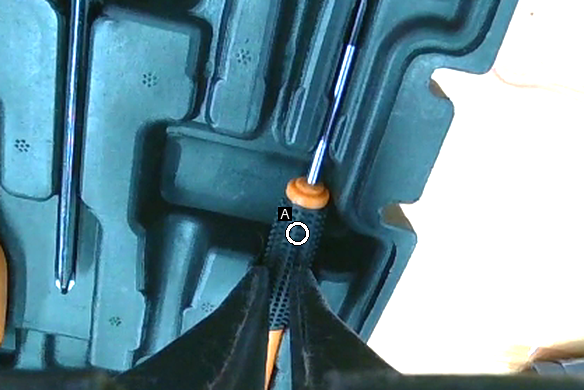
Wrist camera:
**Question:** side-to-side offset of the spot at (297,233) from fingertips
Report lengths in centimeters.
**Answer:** 0.5 centimeters to the right

